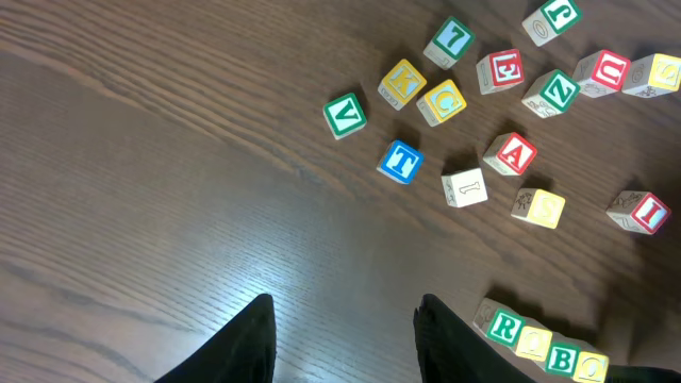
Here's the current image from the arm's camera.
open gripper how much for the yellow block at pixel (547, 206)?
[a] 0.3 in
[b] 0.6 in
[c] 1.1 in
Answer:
c
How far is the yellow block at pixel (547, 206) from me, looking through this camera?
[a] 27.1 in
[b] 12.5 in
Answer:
b
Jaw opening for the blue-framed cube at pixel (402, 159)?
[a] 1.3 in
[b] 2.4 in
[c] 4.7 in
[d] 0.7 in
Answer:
a
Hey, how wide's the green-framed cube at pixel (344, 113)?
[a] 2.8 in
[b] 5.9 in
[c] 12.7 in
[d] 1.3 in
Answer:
d
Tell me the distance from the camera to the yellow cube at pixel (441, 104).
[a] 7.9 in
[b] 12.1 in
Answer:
b
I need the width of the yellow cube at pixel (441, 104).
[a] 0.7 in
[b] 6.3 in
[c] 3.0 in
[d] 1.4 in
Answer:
d
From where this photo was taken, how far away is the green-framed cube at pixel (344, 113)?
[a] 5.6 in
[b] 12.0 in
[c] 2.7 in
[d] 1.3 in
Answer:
b
